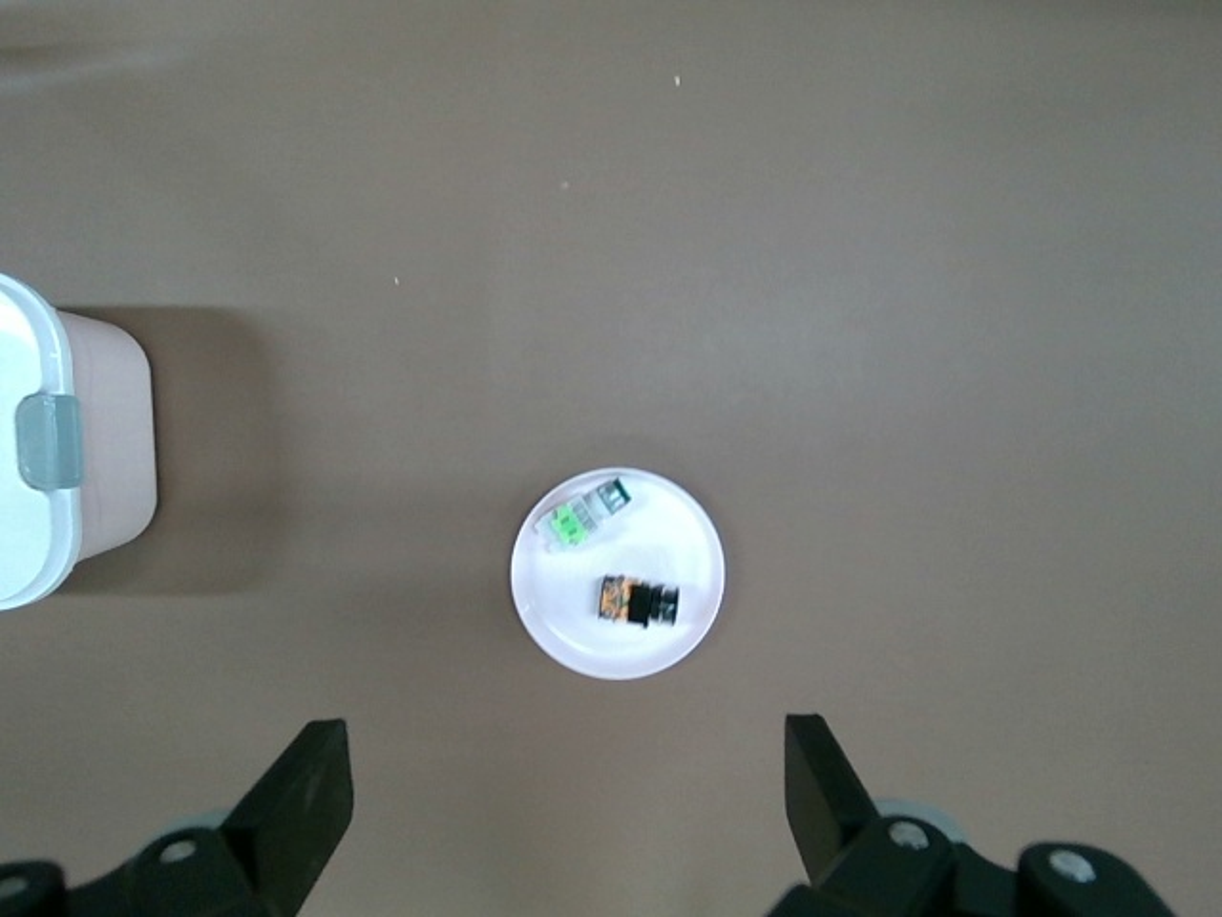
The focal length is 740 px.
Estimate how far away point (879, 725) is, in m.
0.662
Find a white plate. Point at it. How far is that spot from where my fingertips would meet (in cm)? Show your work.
Where the fingertips would meet: pixel (566, 730), depth ≈ 16.4 cm
White plate: pixel (663, 539), depth ≈ 65.2 cm
Forward = object depth - fingertip depth = 65.2 - 16.4 = 48.8 cm
Right of the fingertips ≈ 5.3 cm
Down from the fingertips ≈ 0.9 cm
Distance = √(forward² + right² + down²) = √(48.8² + 5.3² + 0.9²) = 49.1 cm
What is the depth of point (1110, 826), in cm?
66.4
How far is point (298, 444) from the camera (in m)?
0.657
